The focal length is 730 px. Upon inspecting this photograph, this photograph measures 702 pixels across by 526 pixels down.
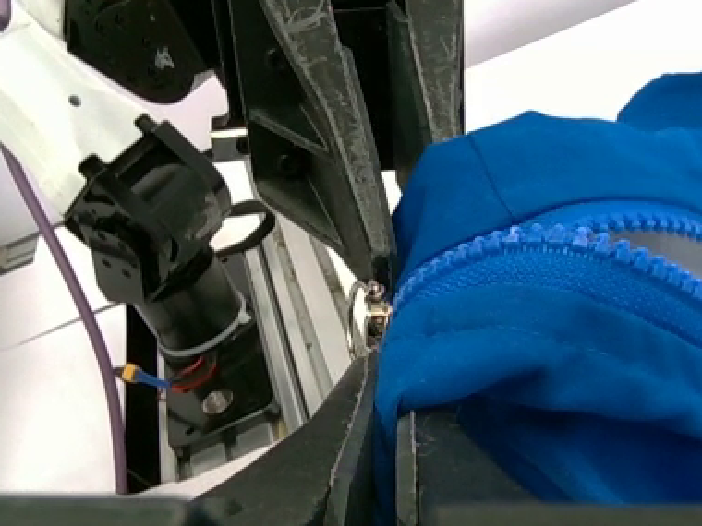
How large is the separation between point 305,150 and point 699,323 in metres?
0.117

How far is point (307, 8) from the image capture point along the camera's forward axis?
0.575ft

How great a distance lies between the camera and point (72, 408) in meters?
0.526

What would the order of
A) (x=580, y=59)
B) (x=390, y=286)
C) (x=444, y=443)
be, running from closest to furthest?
(x=444, y=443) → (x=390, y=286) → (x=580, y=59)

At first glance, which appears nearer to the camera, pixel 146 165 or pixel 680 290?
pixel 680 290

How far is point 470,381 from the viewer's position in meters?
0.108

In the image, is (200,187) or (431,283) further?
(200,187)

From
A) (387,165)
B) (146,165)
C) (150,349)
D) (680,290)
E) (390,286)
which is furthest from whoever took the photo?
(150,349)

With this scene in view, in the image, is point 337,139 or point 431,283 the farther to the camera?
point 337,139

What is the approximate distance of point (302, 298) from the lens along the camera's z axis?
0.543m

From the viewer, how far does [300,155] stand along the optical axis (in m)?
0.207

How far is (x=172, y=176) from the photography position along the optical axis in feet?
1.423

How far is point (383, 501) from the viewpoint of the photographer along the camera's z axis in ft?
0.325

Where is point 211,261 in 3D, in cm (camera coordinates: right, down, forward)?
(-8.9, -0.1, 48.0)

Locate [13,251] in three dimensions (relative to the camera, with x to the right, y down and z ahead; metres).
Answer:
(-0.342, -0.010, 0.772)

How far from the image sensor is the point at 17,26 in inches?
16.26

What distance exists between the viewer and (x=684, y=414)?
0.119m

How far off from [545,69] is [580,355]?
647 mm

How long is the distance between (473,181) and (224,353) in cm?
37.0

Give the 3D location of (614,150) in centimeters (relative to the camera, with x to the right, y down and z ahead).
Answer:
(5.7, -2.5, 15.4)

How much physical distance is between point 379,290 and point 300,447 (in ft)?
0.224

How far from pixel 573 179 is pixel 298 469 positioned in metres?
0.089

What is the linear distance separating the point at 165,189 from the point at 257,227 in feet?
0.566
